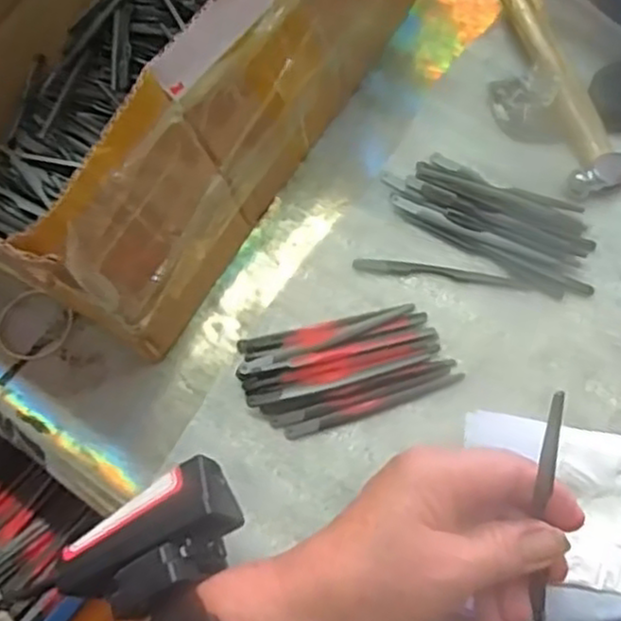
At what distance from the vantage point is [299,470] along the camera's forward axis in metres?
0.401

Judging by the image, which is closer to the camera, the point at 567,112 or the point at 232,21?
the point at 232,21

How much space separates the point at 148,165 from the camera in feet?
1.069

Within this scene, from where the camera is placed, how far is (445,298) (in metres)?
0.418

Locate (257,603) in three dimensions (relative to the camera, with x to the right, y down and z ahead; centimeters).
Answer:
(-1.9, 10.7, 27.3)

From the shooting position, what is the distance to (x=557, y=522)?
11.50 inches

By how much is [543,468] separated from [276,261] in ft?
0.690

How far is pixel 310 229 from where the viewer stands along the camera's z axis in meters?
0.437

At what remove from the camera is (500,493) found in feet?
0.944

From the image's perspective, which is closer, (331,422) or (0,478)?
(331,422)

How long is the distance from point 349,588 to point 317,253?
0.214m

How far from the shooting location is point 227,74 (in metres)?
0.345

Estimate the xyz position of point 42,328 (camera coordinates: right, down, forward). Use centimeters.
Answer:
(-15.7, 0.9, 43.5)

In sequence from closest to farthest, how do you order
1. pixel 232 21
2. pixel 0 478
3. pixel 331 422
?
pixel 232 21 < pixel 331 422 < pixel 0 478

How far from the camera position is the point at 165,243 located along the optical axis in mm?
360

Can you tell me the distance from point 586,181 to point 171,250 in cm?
24.5

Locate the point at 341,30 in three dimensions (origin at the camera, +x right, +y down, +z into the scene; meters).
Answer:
(0.019, -0.163, 0.405)

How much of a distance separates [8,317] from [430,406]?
25.1 cm

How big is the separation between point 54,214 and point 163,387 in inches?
6.09

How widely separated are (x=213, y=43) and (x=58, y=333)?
201mm

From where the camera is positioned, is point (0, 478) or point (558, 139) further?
point (0, 478)

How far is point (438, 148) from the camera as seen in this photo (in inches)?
17.38

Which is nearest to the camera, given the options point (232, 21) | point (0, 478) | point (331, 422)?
point (232, 21)
